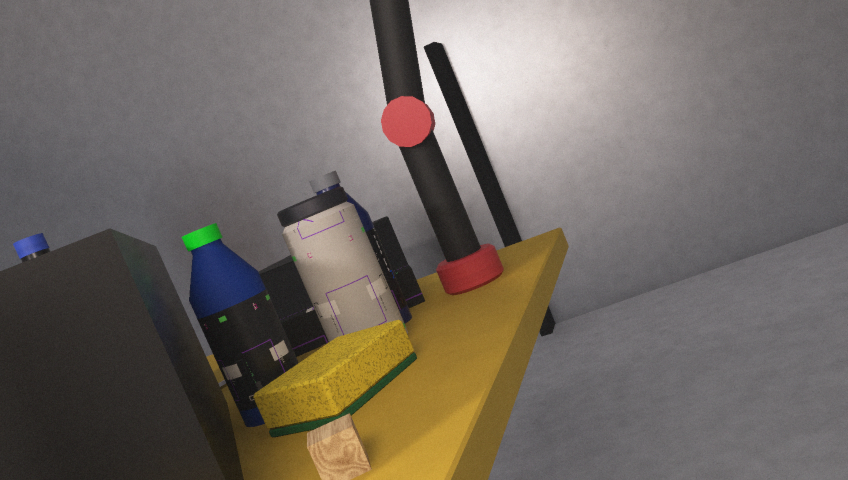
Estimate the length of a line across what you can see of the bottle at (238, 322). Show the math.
Actual span ≈ 5.7 cm
Endpoints: (206, 337), (273, 307)
Apparent span = sqrt((273 - 206)^2 + (337 - 307)^2) = 73 px
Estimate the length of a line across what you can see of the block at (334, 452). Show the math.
Actual span ≈ 2.7 cm
Endpoints: (314, 462), (361, 441)
Apparent span = sqrt((361 - 314)^2 + (462 - 441)^2) = 51 px
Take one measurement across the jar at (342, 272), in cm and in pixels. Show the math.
Actual span ≈ 6.8 cm
Endpoints: (306, 288), (376, 258)
Apparent span = sqrt((376 - 306)^2 + (288 - 258)^2) = 76 px
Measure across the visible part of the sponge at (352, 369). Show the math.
Actual span ≈ 12.9 cm
Endpoints: (267, 428), (406, 333)
Apparent span = sqrt((406 - 267)^2 + (428 - 333)^2) = 168 px
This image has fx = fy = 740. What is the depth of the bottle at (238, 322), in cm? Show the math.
Distance = focal length * actual span / apparent span = 740 * 5.7 / 73 = 57.8 cm
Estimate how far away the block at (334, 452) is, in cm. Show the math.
Distance = focal length * actual span / apparent span = 740 * 2.7 / 51 = 39.2 cm
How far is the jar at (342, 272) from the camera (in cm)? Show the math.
Distance = focal length * actual span / apparent span = 740 * 6.8 / 76 = 66.2 cm
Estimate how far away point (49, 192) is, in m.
3.773
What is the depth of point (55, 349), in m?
0.331
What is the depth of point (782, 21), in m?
2.999
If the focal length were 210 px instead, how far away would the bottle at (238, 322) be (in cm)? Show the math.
Distance = focal length * actual span / apparent span = 210 * 5.7 / 73 = 16.4 cm
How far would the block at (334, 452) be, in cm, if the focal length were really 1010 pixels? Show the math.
Distance = focal length * actual span / apparent span = 1010 * 2.7 / 51 = 53.5 cm
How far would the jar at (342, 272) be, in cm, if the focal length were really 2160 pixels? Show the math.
Distance = focal length * actual span / apparent span = 2160 * 6.8 / 76 = 193.3 cm
